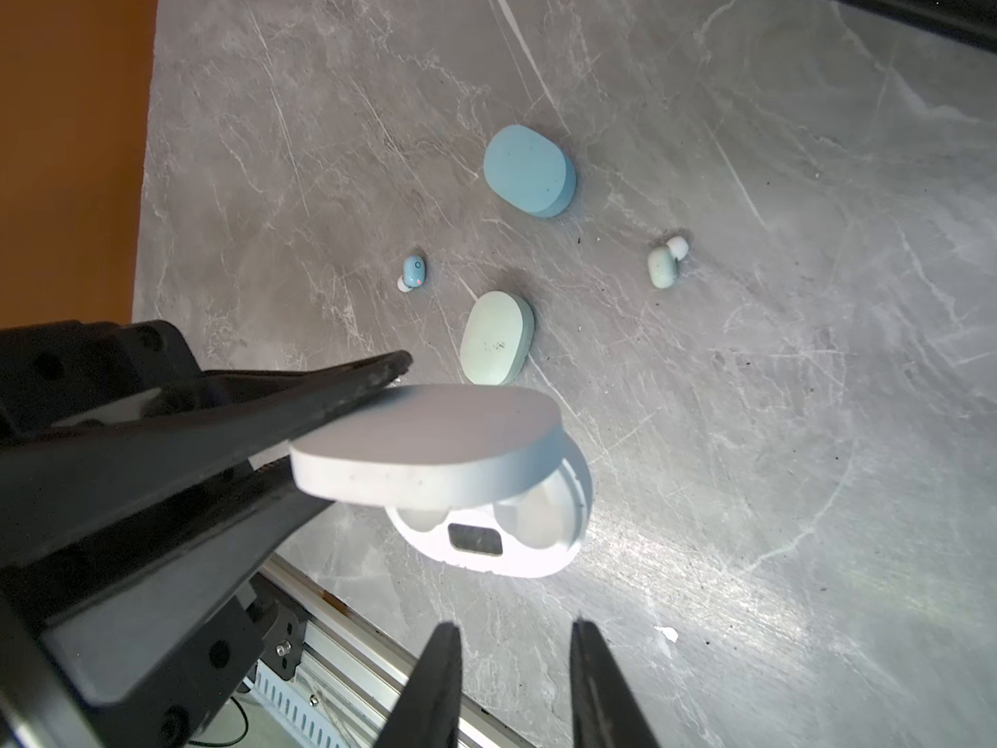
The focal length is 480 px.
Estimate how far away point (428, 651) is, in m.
0.083
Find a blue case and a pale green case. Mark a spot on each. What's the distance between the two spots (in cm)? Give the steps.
Blue case: pixel (529, 170), depth ~ 28.6 cm
Pale green case: pixel (497, 337), depth ~ 30.1 cm
Offset in the image plane ~ 9.4 cm
Depth offset = 30.1 - 28.6 = 1.5 cm
Distance = sqrt(offset in the image plane**2 + depth offset**2) = sqrt(9.4**2 + 1.5**2) = 9.5 cm
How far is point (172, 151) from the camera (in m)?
0.498
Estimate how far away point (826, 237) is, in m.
0.240
